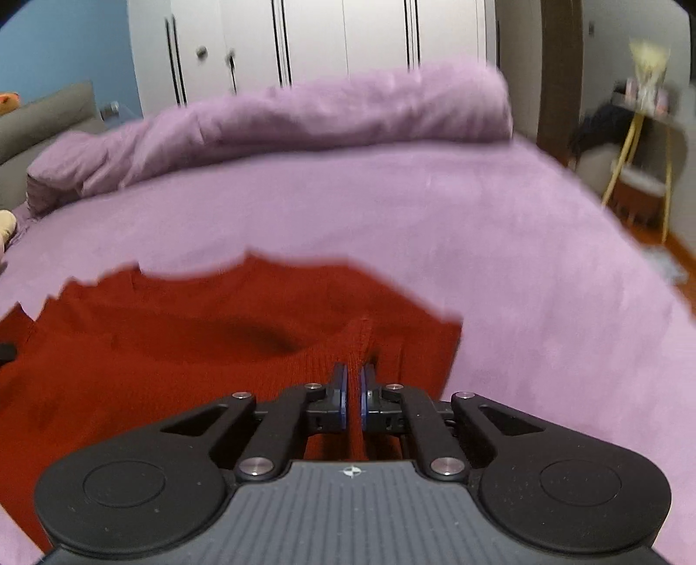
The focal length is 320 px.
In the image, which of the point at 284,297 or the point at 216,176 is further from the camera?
the point at 216,176

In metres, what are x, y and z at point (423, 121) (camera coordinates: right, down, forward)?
(0.155, -0.378, 0.620)

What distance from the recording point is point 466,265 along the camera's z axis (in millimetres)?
288

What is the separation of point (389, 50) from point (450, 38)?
380mm

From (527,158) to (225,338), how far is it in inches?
25.18

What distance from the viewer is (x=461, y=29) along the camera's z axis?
1.34 m

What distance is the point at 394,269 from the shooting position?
298 millimetres

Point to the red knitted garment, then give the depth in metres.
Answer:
[173, 339], 0.215 metres

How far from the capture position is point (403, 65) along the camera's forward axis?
156.5 centimetres

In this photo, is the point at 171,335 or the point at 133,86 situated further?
the point at 133,86

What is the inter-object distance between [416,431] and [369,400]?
32 millimetres

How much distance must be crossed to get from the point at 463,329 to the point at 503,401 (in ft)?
0.22

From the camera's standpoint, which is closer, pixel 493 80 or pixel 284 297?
pixel 284 297

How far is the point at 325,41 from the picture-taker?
4.952 feet

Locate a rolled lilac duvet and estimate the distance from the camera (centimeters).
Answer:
(304, 117), 62.8 centimeters

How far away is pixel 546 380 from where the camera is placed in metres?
0.18

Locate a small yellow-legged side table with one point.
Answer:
(629, 139)

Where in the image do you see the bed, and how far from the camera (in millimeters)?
(435, 226), 348 millimeters

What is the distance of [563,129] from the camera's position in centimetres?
229.6

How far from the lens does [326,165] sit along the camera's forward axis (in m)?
0.57

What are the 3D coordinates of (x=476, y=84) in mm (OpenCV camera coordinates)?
(279, -475, 577)
